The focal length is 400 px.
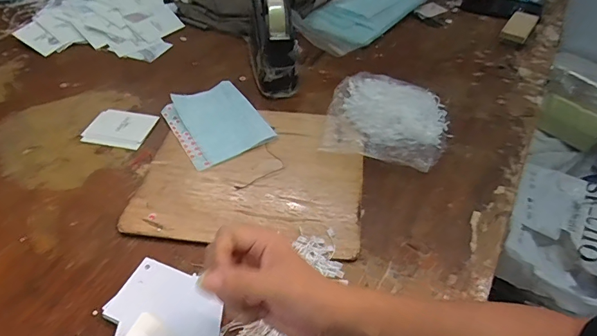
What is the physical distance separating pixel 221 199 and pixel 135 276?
13.3cm

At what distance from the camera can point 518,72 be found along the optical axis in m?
0.707

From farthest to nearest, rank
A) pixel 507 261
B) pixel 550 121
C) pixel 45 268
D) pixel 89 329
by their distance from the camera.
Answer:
pixel 550 121 > pixel 507 261 > pixel 45 268 > pixel 89 329

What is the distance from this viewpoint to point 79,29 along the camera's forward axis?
77.4cm

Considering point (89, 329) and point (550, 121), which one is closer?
point (89, 329)

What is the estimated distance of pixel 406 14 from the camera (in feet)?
2.767

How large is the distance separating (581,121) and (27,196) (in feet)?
4.062

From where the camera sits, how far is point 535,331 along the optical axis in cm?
34.4

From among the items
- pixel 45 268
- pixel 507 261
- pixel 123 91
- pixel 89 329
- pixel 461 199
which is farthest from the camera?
pixel 507 261

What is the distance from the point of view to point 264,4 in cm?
67.3

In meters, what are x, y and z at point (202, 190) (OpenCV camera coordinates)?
(-0.123, 0.029, 0.521)

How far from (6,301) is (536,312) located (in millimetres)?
522

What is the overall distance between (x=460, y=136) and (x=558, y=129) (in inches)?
27.52

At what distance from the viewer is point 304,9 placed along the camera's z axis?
833 mm

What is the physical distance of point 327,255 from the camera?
0.454 metres

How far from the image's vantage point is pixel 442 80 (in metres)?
0.692

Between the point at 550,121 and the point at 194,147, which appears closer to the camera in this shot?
the point at 194,147

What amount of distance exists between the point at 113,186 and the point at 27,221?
0.104m

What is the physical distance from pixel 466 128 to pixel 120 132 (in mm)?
513

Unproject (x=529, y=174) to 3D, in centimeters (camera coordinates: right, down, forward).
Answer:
(50.7, 1.3, 88.9)

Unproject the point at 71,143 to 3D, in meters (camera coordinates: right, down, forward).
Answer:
(-0.331, -0.035, 0.589)

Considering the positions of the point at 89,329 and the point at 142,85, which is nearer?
the point at 89,329

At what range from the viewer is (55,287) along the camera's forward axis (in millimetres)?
438
